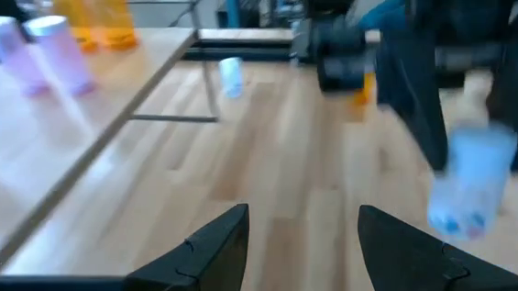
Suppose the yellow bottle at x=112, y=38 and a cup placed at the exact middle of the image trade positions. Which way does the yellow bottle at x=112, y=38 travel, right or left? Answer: right
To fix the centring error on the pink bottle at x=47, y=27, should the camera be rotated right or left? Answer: left
